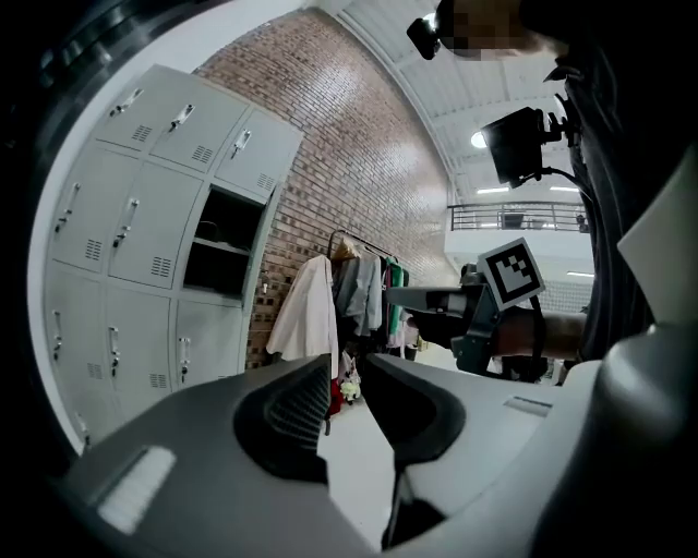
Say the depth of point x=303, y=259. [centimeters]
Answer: 127.5 centimeters.
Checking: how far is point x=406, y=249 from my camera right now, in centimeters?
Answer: 250.6 centimeters.
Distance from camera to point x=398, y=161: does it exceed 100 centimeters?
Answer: Yes.
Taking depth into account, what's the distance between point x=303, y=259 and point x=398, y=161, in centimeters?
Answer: 221.0 centimeters.
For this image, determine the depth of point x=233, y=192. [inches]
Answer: 21.3 inches.
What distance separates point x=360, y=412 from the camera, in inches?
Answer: 47.9 inches.
